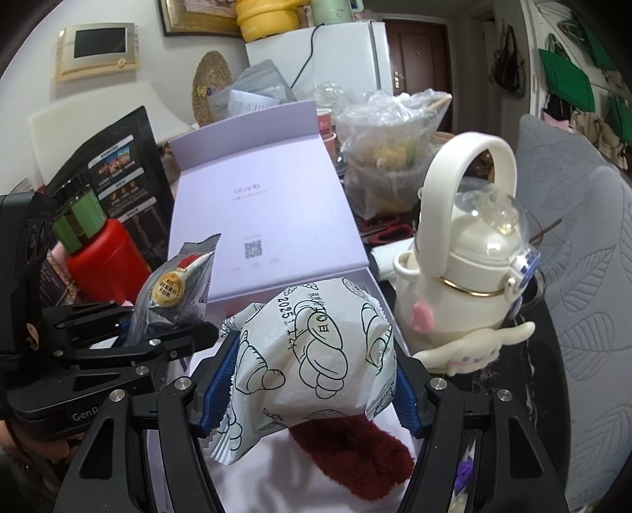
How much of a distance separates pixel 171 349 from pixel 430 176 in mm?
166

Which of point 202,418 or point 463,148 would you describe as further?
point 463,148

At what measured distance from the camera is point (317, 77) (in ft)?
2.135

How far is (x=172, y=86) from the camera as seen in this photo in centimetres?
45.2

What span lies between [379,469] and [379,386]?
7.9cm

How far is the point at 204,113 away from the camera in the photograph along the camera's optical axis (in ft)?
1.437

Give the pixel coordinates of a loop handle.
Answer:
[436, 217]

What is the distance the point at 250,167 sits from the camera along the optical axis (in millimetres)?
302

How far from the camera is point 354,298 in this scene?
0.097 meters

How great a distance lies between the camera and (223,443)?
73 mm

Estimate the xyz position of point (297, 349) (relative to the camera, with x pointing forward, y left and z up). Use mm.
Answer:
(82, 5, -28)

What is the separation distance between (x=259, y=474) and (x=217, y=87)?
0.730 metres

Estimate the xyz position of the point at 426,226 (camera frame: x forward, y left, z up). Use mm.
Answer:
(116, -61, 22)

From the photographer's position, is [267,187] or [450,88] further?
[450,88]

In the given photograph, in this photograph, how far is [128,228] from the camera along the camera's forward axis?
28.3cm

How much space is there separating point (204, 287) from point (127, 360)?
0.227 ft

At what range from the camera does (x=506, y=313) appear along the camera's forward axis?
0.127 meters

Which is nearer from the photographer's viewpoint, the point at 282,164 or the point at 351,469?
the point at 351,469
